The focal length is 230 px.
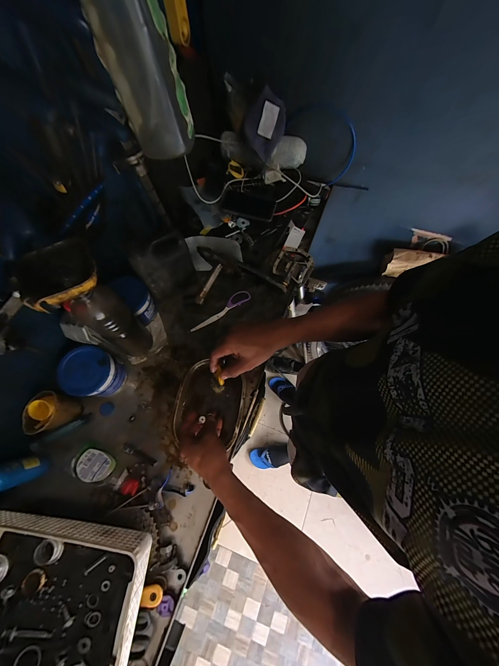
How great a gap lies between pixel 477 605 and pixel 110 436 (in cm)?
61.0

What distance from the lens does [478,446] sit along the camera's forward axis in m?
0.173

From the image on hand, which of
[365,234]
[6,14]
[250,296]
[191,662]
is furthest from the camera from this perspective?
[191,662]

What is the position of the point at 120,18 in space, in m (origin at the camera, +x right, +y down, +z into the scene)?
(-0.100, -0.244, 0.181)

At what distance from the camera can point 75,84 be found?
278mm

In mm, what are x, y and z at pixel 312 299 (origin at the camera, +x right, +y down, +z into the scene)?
(361, -192, 1331)

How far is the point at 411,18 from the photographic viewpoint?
0.411 m

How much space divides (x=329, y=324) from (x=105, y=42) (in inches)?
16.14

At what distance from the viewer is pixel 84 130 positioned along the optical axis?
0.334 metres

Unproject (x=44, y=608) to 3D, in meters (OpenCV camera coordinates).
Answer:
(-0.352, 0.472, 0.400)

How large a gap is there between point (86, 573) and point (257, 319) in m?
0.600

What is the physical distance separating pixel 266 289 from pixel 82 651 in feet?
2.530

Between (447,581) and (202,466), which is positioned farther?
(202,466)

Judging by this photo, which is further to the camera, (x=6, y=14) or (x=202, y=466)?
(x=202, y=466)

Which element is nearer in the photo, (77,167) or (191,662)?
(77,167)

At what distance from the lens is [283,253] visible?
2.159ft

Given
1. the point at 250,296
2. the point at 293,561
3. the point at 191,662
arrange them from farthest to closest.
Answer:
the point at 191,662 → the point at 250,296 → the point at 293,561

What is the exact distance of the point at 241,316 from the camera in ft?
2.081

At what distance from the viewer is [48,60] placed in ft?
0.856

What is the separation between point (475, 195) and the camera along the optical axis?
65.7cm

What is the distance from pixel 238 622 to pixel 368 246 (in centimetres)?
175.1

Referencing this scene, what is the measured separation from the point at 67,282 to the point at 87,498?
46.5cm

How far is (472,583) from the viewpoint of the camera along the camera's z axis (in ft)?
0.522
